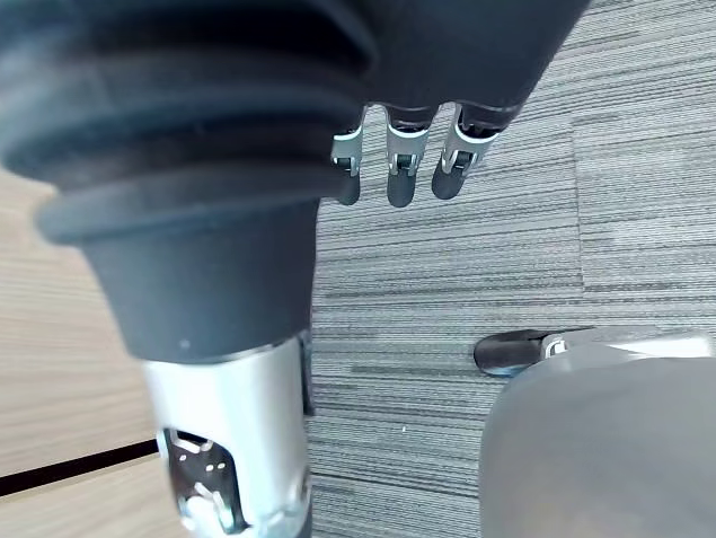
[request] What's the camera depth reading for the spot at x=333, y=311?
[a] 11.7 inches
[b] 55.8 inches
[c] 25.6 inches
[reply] c
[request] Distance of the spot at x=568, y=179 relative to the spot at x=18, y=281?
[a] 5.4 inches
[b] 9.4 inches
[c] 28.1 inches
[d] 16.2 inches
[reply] c
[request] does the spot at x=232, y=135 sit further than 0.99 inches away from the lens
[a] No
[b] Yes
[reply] b
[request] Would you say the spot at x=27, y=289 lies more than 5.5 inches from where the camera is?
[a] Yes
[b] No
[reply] a
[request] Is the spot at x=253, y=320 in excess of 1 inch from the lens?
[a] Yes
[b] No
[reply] a
